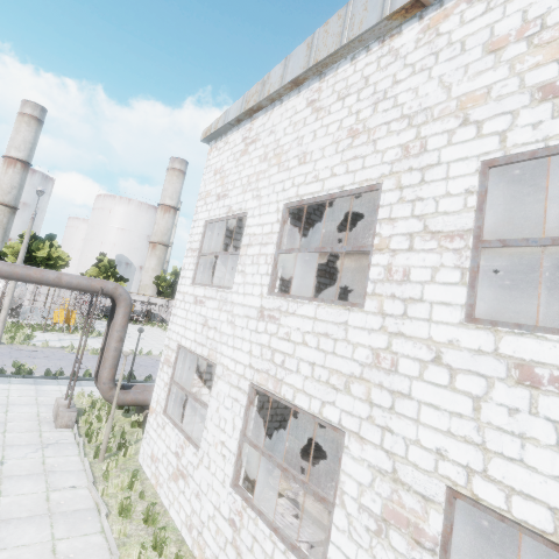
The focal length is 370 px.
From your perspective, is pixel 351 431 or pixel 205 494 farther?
pixel 205 494

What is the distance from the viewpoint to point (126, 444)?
12.7 m

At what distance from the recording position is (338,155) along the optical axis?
283 inches

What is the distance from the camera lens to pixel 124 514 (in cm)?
882

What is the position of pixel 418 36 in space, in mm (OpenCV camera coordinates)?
(2379, -4158, 6027)

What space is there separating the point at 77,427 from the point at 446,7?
1632 cm

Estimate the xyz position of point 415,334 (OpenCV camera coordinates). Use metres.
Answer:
(1.85, 0.73, 5.13)

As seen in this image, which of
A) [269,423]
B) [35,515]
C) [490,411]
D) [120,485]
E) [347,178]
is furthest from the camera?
[269,423]

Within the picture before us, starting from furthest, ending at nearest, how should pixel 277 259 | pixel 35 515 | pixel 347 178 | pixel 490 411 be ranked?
pixel 35 515, pixel 277 259, pixel 347 178, pixel 490 411

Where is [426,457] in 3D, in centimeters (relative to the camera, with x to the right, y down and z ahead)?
(180, 214, 472)

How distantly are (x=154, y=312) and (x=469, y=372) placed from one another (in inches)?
2259

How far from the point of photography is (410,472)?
15.9 feet

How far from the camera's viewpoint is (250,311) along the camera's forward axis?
869 cm

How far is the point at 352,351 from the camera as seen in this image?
5.99 metres

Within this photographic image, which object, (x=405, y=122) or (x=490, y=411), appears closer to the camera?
(x=490, y=411)

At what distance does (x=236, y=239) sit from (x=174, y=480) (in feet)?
25.3

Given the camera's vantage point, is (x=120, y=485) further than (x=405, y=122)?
Yes

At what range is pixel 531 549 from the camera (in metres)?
10.8

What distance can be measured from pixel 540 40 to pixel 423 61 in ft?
5.98

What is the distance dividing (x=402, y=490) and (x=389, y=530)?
1.74ft

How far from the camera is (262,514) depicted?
712cm

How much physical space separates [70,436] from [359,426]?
11.8m

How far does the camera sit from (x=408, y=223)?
18.2 feet
